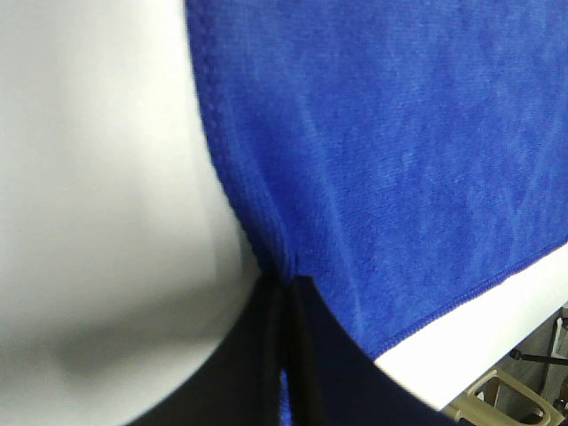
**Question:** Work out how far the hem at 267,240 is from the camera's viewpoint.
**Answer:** 112 mm

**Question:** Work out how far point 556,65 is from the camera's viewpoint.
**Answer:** 196 mm

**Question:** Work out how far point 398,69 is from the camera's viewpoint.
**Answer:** 131 mm

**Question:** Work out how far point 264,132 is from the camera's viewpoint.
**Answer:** 105 mm

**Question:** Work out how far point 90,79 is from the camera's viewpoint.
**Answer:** 81 mm

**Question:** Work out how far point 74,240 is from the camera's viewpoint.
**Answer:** 86 mm

